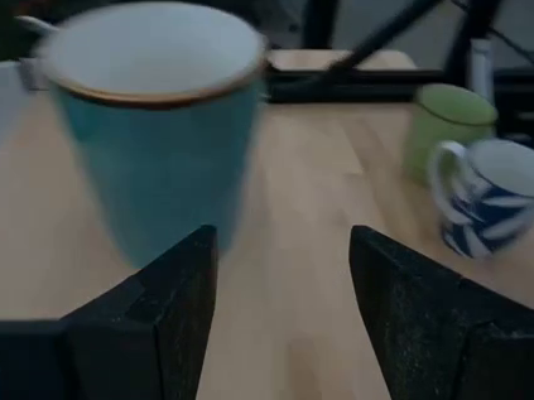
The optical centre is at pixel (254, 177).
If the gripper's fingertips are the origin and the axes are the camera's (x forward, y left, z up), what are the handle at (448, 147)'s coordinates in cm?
30.4, -18.8, 4.9

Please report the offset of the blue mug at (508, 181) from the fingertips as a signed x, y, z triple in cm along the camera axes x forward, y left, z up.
25.1, -21.6, 1.5

